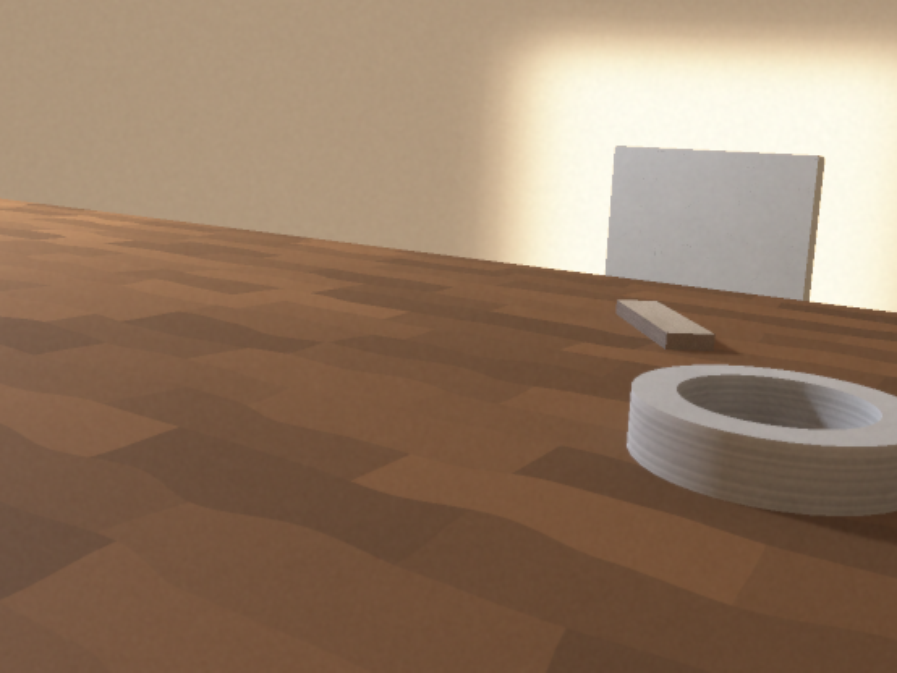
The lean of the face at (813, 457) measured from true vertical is 0°.
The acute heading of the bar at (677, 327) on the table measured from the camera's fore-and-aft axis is 5°.
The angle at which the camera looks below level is 12°.
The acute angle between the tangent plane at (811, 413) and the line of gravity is 0°.
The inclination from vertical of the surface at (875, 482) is 0°.
